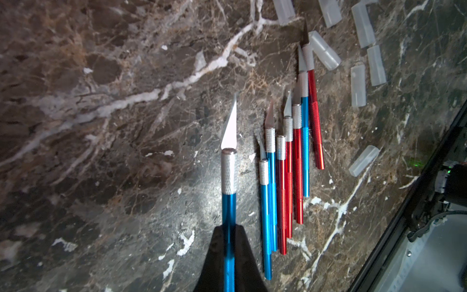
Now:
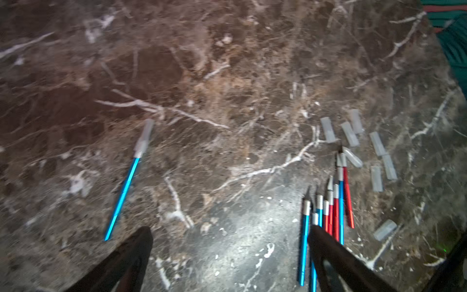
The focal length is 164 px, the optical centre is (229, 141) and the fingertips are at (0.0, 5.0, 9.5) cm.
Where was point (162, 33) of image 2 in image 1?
out of view
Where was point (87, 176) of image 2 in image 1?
out of view
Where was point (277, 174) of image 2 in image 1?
[177, 100]
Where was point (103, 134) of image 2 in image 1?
out of view
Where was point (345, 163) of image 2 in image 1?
[313, 65]
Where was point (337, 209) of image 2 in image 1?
[299, 145]
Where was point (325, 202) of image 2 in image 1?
[280, 138]
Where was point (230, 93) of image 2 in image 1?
out of view
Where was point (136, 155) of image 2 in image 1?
out of view
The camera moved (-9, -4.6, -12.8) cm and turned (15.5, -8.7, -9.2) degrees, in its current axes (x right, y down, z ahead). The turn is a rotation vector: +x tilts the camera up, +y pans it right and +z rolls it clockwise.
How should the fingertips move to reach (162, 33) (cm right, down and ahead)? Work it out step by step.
Match in image 1: out of view, so can't triangulate
Estimated depth: about 22.9 cm
Right of the camera: about -9.3 cm
Down from the camera: about -14.2 cm
Offset = (right, down, depth) - fingertips = (-9.3, -14.2, 22.9) - (0.0, 5.0, 9.5) = (-9.3, -19.2, 13.4) cm
Between the fingers? no
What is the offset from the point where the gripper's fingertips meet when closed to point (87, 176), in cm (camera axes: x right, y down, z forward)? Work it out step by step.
Match in image 1: out of view, so can't triangulate
Estimated depth: about 19.7 cm
Right of the camera: about -17.0 cm
Down from the camera: about 3.9 cm
Offset = (right, down, depth) - fingertips = (-17.0, 3.9, 19.7) - (0.0, 5.0, 9.5) = (-17.0, -1.1, 10.2) cm
Between the fingers? no
